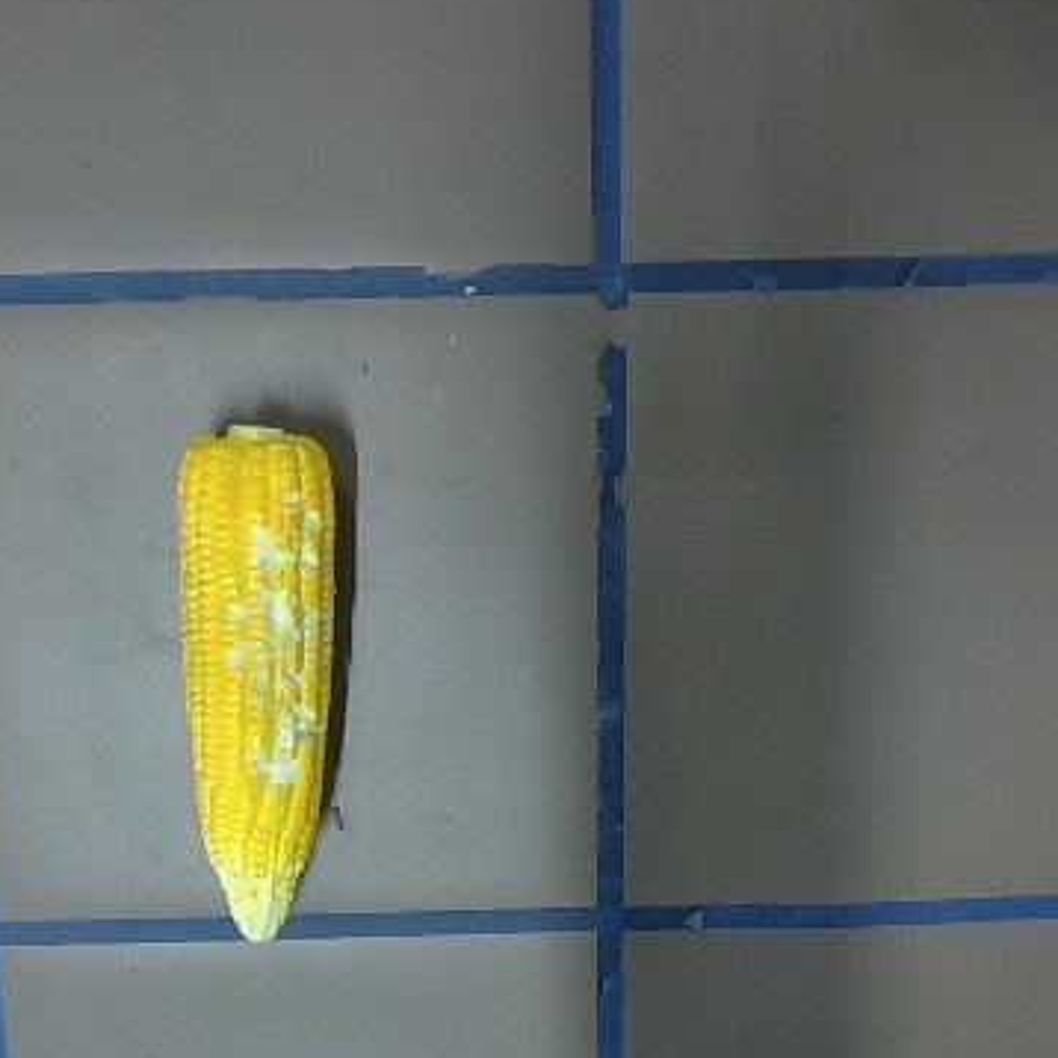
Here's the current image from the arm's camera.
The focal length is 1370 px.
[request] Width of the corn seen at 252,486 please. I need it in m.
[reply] The corn seen at 252,486: about 0.05 meters.
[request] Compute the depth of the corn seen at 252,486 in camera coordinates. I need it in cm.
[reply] Around 43 centimeters.
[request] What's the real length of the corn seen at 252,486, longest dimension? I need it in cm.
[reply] About 18 centimeters.
